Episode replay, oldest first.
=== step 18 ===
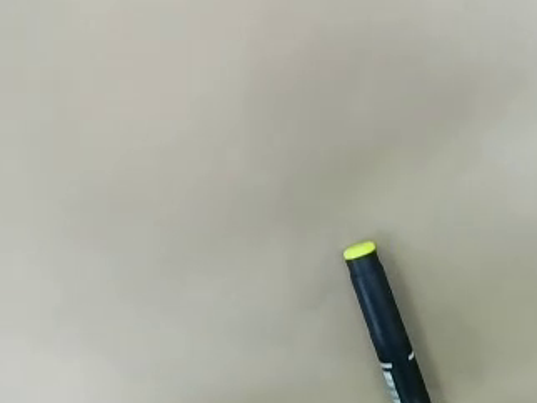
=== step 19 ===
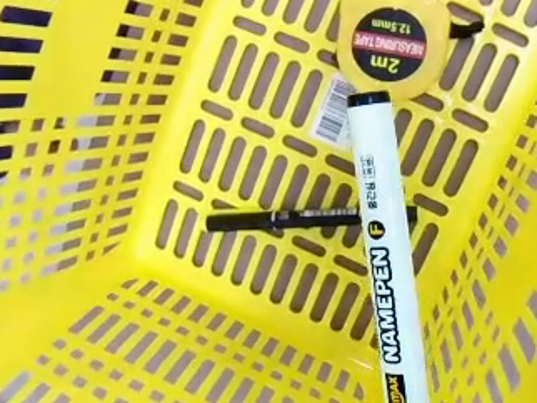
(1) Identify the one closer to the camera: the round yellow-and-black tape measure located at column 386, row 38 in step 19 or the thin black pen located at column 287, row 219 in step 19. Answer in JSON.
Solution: {"result": "round yellow-and-black tape measure"}
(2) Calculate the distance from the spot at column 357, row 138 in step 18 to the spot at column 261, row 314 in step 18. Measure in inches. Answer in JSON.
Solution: {"result_in": 2.4}
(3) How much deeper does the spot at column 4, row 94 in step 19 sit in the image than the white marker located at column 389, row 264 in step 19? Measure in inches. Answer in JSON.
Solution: {"result_in": 4.5}
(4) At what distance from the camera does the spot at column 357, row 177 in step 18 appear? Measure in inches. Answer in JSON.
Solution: {"result_in": 6.6}
